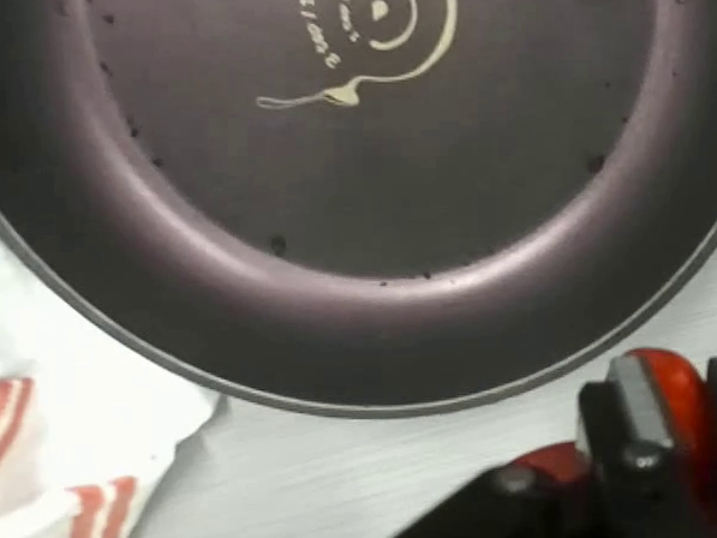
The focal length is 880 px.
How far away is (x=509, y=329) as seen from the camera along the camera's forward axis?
369 mm

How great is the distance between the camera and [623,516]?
103mm

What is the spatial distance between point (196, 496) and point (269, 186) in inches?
6.67

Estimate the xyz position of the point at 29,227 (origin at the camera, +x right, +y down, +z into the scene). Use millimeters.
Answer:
(-115, -14, 341)

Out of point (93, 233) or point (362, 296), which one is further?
point (362, 296)

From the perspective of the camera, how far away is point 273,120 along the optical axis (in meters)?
0.378

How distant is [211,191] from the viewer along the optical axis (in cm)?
38.9

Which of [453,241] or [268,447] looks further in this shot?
[268,447]

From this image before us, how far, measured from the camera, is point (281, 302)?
0.392m

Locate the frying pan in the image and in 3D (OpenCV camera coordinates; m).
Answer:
(359, 163), at (0.002, -0.044, 0.380)

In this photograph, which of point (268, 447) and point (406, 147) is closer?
point (406, 147)

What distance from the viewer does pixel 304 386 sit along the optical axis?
1.184ft

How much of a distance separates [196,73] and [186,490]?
0.206 meters

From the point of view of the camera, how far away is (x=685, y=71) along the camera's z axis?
344 mm

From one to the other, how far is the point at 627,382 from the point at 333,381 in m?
0.223

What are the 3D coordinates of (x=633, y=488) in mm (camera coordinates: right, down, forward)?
(37, 29, 113)

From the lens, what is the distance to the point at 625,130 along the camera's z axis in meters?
0.361

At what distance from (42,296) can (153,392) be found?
62mm
